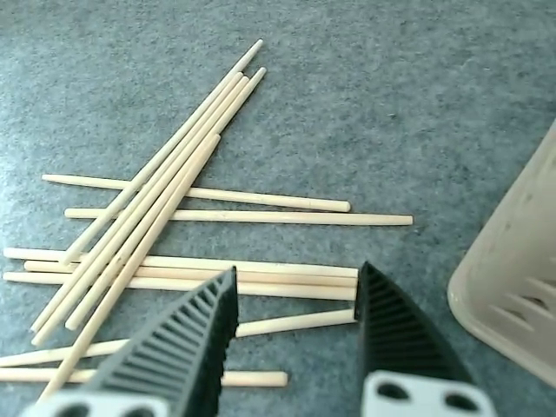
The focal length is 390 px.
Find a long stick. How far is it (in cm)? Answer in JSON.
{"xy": [143, 174], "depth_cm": 22.6}
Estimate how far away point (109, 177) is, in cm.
23.7
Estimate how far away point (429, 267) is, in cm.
17.8
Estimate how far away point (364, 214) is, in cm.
19.7
